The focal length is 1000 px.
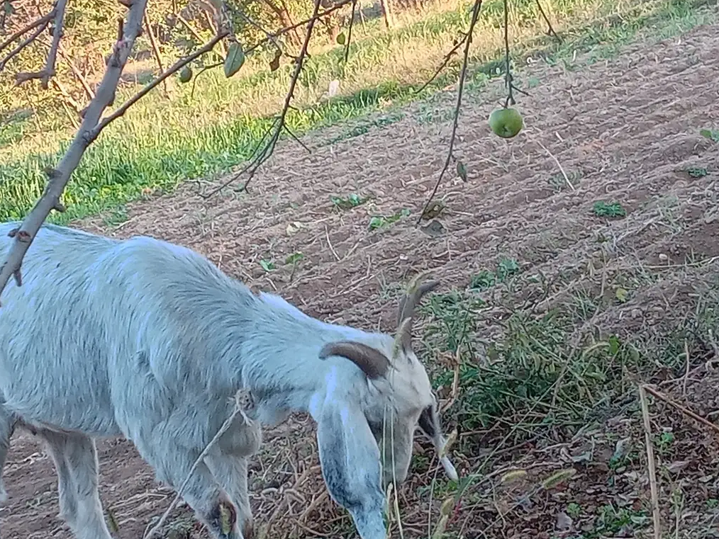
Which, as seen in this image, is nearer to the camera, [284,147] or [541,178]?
[541,178]

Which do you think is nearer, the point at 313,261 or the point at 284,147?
the point at 313,261

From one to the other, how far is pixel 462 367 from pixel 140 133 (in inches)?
537

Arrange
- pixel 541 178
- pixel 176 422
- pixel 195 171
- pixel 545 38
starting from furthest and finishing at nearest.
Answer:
pixel 545 38 > pixel 195 171 > pixel 541 178 > pixel 176 422

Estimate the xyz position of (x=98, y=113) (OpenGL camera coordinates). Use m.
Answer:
(-0.42, 0.25, -1.65)

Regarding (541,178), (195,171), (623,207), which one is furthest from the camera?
(195,171)

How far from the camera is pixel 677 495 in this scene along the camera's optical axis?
2.86 metres

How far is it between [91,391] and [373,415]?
1345mm

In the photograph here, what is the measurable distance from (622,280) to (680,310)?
1.91 feet

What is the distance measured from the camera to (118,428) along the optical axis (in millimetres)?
4005

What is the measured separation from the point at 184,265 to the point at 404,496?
4.08ft

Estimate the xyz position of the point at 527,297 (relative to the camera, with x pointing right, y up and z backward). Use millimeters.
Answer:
(907, -149, -5341)

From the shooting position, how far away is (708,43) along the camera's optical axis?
447 inches

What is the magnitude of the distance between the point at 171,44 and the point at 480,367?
2.45 meters

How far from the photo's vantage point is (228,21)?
80.8 inches

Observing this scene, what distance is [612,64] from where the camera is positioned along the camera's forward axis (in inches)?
467

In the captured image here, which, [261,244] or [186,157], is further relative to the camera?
[186,157]

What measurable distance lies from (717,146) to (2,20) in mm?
5677

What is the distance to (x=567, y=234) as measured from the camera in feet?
20.6

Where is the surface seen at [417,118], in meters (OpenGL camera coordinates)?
(0.72, 1.86, -12.42)

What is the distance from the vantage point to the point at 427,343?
4951 mm

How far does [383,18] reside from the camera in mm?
25556

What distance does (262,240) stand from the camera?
27.9ft
